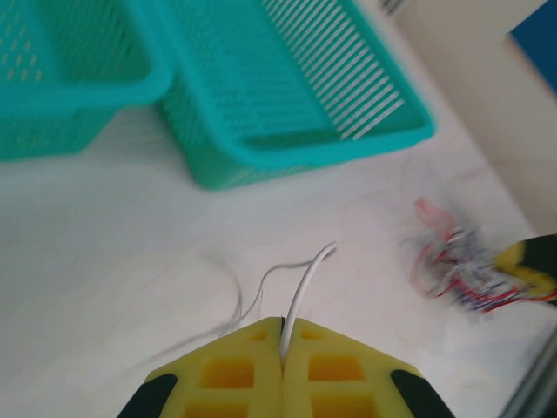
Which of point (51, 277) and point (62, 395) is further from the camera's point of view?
point (51, 277)

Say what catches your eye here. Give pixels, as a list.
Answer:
- single white cable [305, 283]

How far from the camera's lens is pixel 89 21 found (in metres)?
0.242

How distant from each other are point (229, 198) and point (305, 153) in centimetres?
10.7

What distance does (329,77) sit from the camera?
1.349 feet

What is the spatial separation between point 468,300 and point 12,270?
0.421 meters

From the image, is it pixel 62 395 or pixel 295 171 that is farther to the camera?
pixel 295 171

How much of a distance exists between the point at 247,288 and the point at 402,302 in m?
0.178

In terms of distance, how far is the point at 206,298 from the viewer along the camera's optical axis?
0.842 feet

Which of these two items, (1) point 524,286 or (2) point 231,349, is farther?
(1) point 524,286

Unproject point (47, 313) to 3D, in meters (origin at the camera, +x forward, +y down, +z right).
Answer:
(0.204, 0.063, -0.139)

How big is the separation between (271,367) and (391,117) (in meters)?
0.352

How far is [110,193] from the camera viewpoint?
0.255 meters

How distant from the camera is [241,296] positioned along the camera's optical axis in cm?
27.1

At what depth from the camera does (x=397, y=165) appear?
1.542ft

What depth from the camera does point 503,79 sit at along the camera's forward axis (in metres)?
0.649

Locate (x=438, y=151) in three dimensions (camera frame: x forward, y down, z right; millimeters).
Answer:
(552, -92, 258)

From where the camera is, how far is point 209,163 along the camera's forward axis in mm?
260
